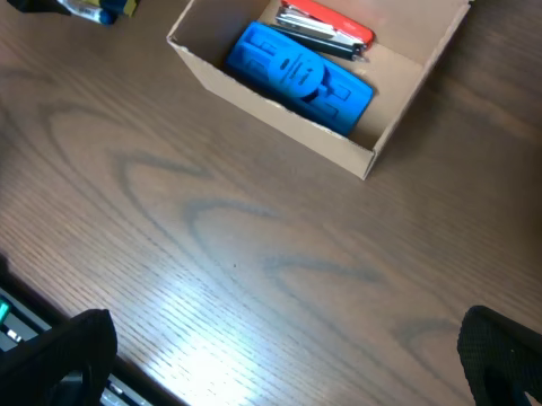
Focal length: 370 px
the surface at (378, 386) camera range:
326 mm
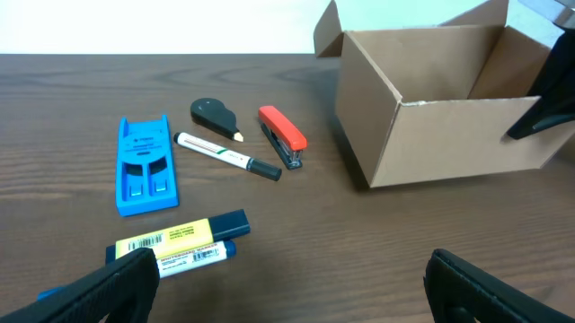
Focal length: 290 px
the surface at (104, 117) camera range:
382 mm
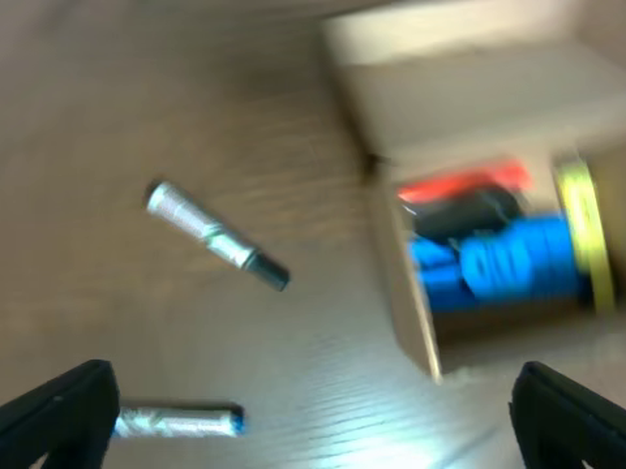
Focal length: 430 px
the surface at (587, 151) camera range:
347 mm
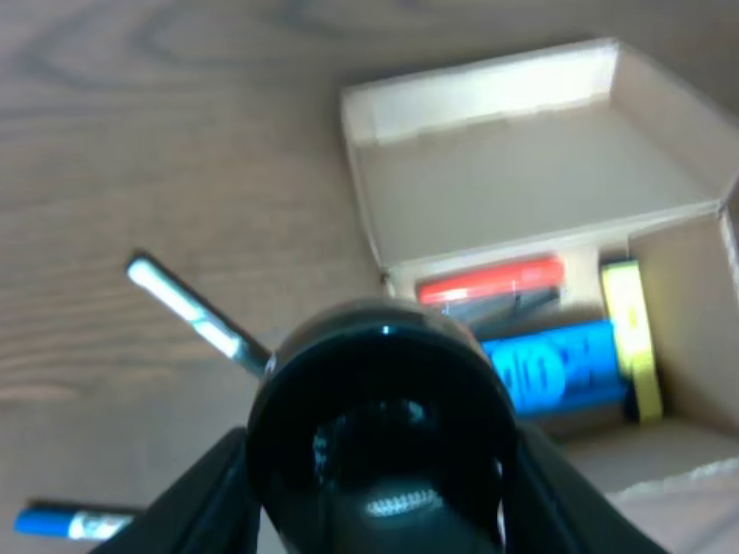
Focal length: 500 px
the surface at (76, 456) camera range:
357 mm
